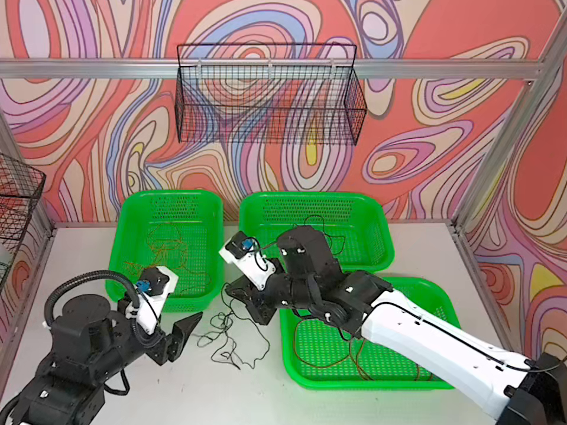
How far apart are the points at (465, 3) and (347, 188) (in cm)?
49.0
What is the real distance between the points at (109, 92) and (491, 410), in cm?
94.7
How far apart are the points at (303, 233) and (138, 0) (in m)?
0.61
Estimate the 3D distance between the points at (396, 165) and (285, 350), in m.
0.61
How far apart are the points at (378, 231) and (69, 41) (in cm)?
83.1
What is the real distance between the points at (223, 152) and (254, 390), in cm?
59.6
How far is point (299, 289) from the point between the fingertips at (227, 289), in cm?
17.3
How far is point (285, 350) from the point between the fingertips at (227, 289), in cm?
19.8
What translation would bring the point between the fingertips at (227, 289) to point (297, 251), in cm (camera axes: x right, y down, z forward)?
10.1, -6.3, -17.5
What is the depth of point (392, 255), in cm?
105.8
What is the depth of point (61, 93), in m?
0.98
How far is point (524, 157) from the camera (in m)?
1.04
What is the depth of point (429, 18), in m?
0.88
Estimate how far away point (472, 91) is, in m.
1.00
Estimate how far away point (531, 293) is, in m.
1.00
